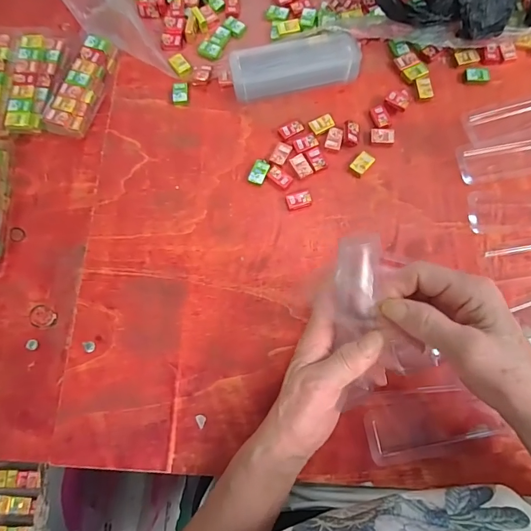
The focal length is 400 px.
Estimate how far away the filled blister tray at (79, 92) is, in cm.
45.2
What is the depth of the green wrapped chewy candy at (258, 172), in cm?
42.7
